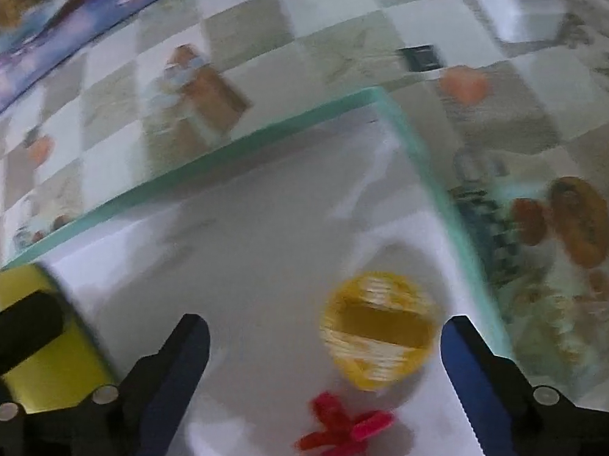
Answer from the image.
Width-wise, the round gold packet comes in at 2.0 in.
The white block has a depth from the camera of 7.4 in.
